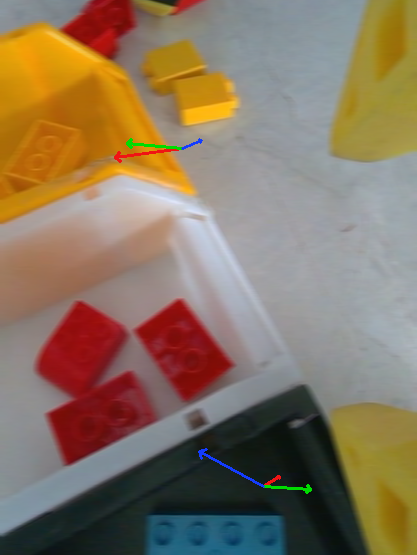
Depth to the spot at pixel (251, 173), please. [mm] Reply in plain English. It's 282 millimeters away.
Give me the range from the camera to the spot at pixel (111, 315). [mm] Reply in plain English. 240 millimeters from the camera.
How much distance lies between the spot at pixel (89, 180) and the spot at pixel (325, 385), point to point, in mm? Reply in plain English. approx 169 millimeters
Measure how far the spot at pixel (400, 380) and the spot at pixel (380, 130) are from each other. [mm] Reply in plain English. The distance is about 190 millimeters.
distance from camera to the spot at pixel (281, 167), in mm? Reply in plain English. Maybe 284 millimeters.
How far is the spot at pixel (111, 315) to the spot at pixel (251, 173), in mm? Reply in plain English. I'd say 139 millimeters.
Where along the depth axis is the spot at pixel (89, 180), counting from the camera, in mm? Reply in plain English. Approximately 184 millimeters.
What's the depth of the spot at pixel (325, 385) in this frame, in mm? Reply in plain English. Looks like 226 millimeters.
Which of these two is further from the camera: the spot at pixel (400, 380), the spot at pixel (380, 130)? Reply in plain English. That would be the spot at pixel (400, 380).
